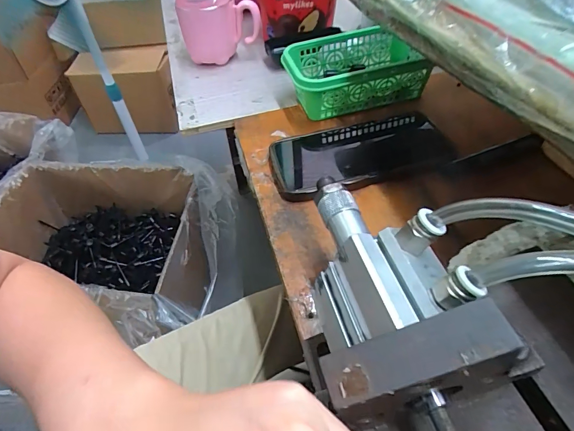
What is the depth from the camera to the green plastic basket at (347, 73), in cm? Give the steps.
Edge pixels: (295, 94), (432, 63)
Real size across the line of sight ≈ 16.1 cm
Apparent size = √((432 − 295)² + (94 − 63)²) = 140 px
Focal length ≈ 360 px
Depth = focal length × real size / apparent size = 360 × 16.1 / 140 = 41.4 cm
